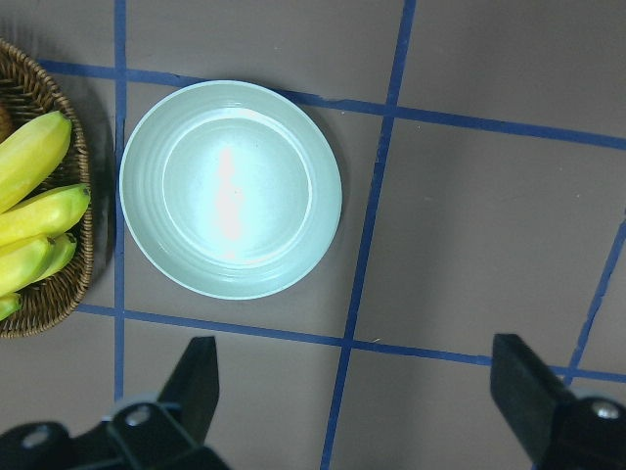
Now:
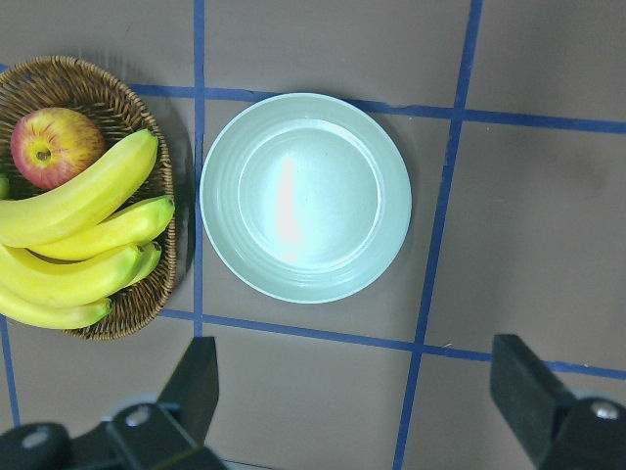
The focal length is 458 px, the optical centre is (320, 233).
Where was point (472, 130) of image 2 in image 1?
[404, 128]
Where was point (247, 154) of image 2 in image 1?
[172, 142]
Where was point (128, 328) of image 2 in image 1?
[40, 325]
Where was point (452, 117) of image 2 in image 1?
[384, 113]
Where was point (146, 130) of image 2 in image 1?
[58, 112]
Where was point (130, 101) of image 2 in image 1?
[40, 79]
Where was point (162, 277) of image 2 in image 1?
[78, 271]
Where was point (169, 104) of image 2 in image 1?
[87, 84]
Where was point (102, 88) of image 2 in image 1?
[8, 64]
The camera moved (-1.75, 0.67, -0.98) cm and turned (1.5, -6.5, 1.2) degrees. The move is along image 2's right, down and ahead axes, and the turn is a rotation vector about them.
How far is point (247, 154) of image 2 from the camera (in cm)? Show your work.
In image 1: (172, 142)
Lens distortion: small
Corrected for the turn = (172, 142) rotated by (-1.5, 6.5, -1.2) degrees = (226, 159)
Shift in x = 226 - 247 = -21 px
Pixels from centre = 226 - 320 = -94 px
Depth = (focal length * move right - pixels from centre * move ahead) / shift = (458 * (-1.75) - (-94) * (-0.98)) / (-21) = (-801.5 - 92.12) / (-21) = -893.62 / (-21) = 42.6 cm
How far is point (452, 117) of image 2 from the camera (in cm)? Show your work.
In image 1: (384, 113)
Lens distortion: small
Corrected for the turn = (384, 113) rotated by (-1.5, 6.5, -1.2) degrees = (435, 121)
Shift in x = 435 - 452 = -17 px
Pixels from centre = 435 - 320 = 115 px
Depth = (focal length * move right - pixels from centre * move ahead) / shift = (458 * (-1.75) - 115 * (-0.98)) / (-17) = (-801.5 - (-112.7)) / (-17) = -688.8 / (-17) = 40.5 cm
